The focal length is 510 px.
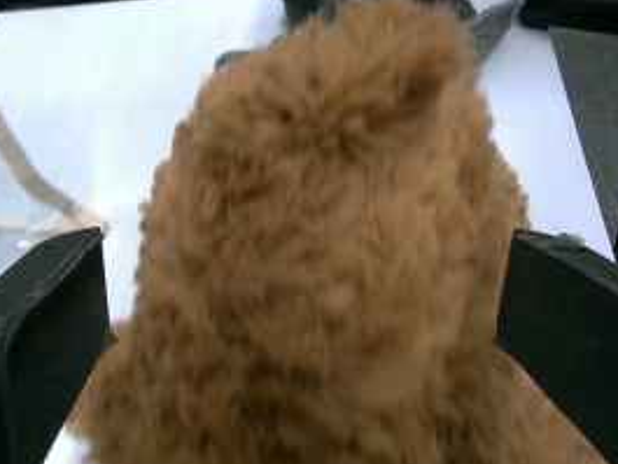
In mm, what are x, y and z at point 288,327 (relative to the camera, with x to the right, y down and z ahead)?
(-5, 21, 111)

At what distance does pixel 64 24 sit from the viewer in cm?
44.9

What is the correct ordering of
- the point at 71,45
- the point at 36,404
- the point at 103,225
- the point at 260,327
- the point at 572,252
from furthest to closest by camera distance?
1. the point at 71,45
2. the point at 103,225
3. the point at 260,327
4. the point at 572,252
5. the point at 36,404

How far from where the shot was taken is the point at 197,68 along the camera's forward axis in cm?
38.9

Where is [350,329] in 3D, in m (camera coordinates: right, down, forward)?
(0.009, 0.021, 0.109)

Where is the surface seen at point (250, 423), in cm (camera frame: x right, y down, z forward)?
(-1.3, 4.3, 11.4)

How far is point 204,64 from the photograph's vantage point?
391mm

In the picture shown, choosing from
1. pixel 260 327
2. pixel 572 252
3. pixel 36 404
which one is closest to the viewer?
pixel 36 404

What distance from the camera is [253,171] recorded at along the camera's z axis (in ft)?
0.393

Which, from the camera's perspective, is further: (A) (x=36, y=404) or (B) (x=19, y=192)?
(B) (x=19, y=192)

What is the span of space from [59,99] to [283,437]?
372mm

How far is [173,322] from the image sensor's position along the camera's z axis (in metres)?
0.124

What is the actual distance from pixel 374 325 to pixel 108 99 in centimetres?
34.4

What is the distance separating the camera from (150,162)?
338mm

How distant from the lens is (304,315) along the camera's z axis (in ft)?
0.362

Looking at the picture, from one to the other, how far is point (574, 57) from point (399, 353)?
55.00 inches

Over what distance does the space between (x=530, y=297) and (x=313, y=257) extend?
0.044 m

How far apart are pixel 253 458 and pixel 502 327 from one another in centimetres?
6.1

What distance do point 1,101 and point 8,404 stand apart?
42.1 centimetres

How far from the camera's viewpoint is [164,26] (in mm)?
428

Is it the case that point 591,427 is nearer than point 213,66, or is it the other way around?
point 591,427

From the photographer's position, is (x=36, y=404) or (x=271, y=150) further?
(x=271, y=150)

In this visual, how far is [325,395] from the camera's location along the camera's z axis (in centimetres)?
10.8
